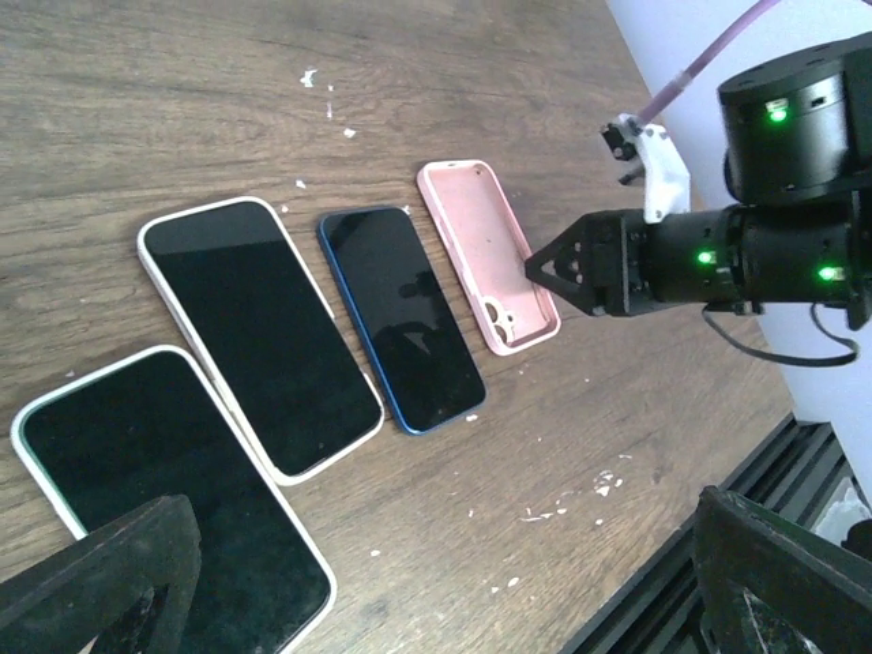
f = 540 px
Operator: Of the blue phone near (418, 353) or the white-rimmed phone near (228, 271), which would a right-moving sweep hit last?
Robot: the blue phone
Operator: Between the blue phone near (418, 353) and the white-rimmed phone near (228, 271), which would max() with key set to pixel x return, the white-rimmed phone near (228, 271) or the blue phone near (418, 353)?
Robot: the blue phone
